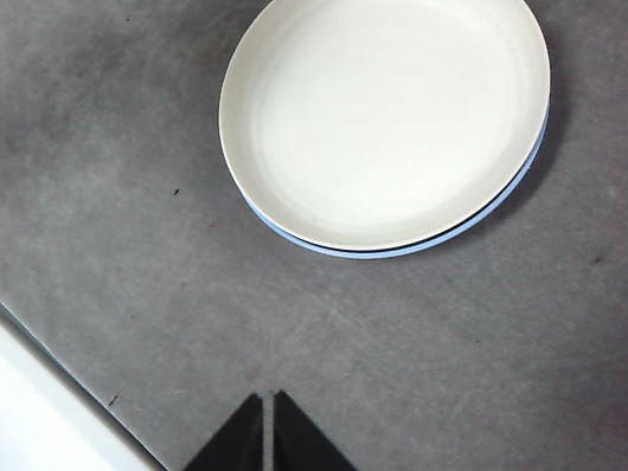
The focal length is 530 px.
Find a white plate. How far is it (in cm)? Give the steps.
Position in the image: (386, 113)
Opposite edges: (219, 129), (544, 129)
Size in pixels = 544 - 219 = 325 px
Actual size: about 19.7 cm
Depth = focal length * actual size / size in pixels = 530 * 19.7 / 325 = 32.1 cm
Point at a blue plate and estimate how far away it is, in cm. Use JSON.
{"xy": [416, 247], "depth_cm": 31.0}
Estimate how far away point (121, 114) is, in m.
0.437
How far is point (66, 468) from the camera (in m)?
0.364
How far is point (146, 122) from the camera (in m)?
0.427
